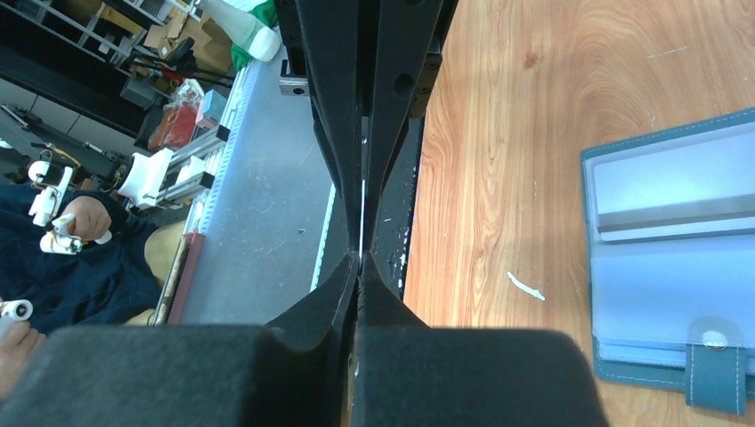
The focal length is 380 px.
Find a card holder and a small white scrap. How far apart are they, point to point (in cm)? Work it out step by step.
Card holder: at (669, 178), depth ≈ 23.3 cm
Small white scrap: at (520, 285), depth ≈ 28.0 cm
Gap in the image plane ≈ 10.5 cm
Depth gap = 28.0 − 23.3 = 4.7 cm
Total distance = √(gap in the image plane² + depth gap²) = √(10.5² + 4.7²) = 11.5 cm
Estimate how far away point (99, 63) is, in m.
4.046
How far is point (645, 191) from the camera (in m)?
0.239
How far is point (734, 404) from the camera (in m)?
0.177
